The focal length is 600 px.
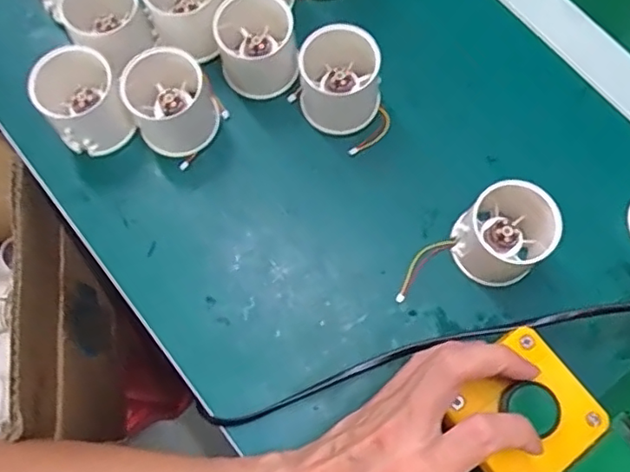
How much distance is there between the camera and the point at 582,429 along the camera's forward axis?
315 millimetres

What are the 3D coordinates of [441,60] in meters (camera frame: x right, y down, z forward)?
(0.093, -0.129, 0.439)

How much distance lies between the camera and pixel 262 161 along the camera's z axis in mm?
415

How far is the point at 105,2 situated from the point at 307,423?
30.8 cm

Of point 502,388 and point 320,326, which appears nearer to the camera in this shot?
point 502,388

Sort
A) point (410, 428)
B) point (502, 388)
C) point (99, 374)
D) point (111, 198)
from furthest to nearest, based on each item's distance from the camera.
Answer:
point (99, 374) → point (111, 198) → point (502, 388) → point (410, 428)

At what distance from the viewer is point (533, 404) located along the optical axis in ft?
1.00

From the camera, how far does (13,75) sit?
55.2 centimetres

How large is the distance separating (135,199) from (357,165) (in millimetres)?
154

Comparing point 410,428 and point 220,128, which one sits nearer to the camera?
point 410,428

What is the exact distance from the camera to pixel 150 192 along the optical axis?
41.1 cm

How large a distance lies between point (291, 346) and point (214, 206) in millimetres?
108

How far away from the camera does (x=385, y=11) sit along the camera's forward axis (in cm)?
43.7

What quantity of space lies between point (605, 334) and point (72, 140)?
370 millimetres

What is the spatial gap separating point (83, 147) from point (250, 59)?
128 mm

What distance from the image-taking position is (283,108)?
1.381ft

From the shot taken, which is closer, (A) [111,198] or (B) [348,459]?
(B) [348,459]

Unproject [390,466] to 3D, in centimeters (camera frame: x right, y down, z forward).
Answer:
(3.6, 11.0, 28.5)

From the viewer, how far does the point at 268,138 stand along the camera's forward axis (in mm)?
419

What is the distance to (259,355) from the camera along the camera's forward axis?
37.6 centimetres

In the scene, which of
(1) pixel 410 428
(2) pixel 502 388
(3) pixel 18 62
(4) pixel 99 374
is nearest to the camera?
(1) pixel 410 428

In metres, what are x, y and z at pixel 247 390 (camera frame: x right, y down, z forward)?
(-0.041, 0.094, 0.365)

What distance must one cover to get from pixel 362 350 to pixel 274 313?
61 millimetres
